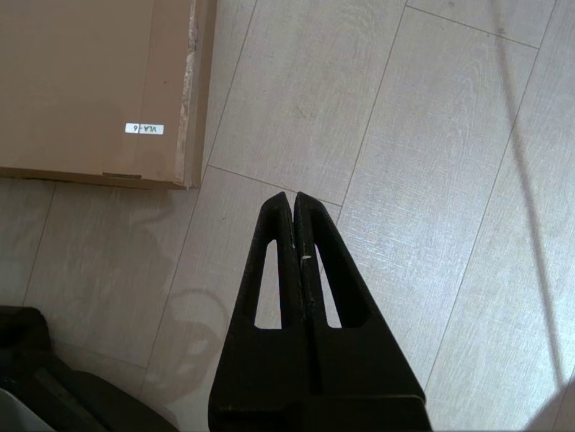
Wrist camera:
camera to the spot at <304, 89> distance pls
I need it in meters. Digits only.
0.551
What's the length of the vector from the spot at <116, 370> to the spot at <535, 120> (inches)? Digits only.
27.0
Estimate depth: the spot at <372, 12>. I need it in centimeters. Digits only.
54.9
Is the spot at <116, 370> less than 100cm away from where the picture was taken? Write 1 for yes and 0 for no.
1
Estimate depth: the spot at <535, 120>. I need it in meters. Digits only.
0.578
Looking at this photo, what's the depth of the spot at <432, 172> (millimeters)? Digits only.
573
